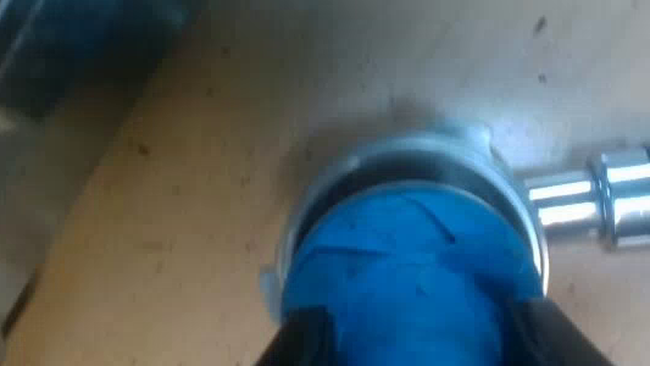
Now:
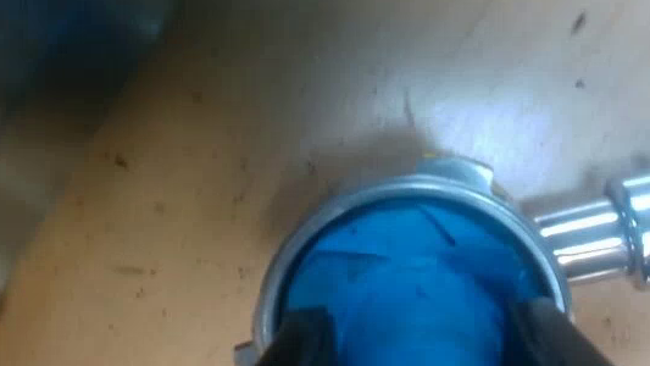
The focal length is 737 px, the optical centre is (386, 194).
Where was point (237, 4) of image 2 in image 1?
[243, 12]
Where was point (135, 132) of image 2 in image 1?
[156, 124]
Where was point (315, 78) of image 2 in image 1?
[312, 75]
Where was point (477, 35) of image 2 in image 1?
[452, 37]
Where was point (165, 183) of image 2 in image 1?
[181, 168]
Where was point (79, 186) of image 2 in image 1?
[107, 171]
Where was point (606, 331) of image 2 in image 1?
[572, 296]
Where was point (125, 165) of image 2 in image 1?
[146, 153]
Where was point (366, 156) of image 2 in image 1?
[357, 143]
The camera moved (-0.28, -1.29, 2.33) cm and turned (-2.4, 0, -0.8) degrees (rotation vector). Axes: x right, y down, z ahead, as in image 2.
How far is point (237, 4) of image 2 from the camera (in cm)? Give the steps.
In image 1: (243, 12)
Lens distortion: small
With the camera's turn undone = (243, 12) rotated by (2.4, 0, 0.8) degrees = (244, -23)
Shift in y = -23 - 4 = -27 px
Pixels from centre = -23 - 194 = -217 px
Depth = (focal length * move down - pixels from centre * move ahead) / shift = (737 * (-1.29) - (-217) * 2.33) / (-27) = (-950.73 - (-505.61)) / (-27) = -445.12 / (-27) = 16.5 cm
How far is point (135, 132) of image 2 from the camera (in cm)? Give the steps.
In image 1: (156, 124)
Lens distortion: small
With the camera's turn undone = (156, 124) rotated by (2.4, 0, 0.8) degrees = (156, 89)
Shift in y = 89 - 132 = -43 px
Pixels from centre = 89 - 194 = -105 px
Depth = (focal length * move down - pixels from centre * move ahead) / shift = (737 * (-1.29) - (-105) * 2.33) / (-43) = (-950.73 - (-244.65)) / (-43) = -706.08 / (-43) = 16.4 cm
